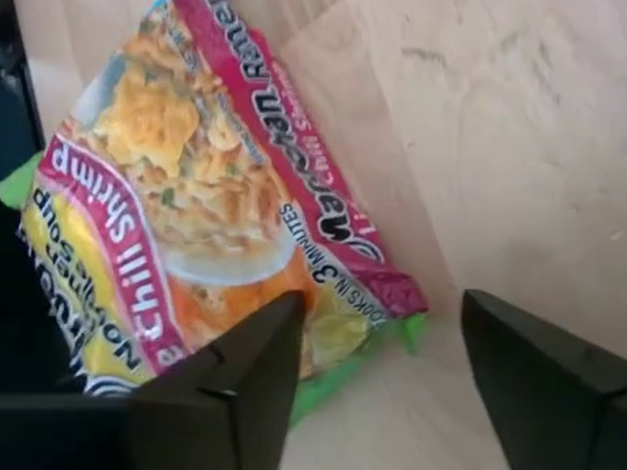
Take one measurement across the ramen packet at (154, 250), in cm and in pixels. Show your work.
Real span ≈ 10.5 cm
Edge pixels: (54, 312), (325, 147)
Span in pixels = √((325 - 54)² + (312 - 147)²) = 317 px
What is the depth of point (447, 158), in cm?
11.8
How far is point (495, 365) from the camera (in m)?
0.088
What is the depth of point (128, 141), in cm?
12.5
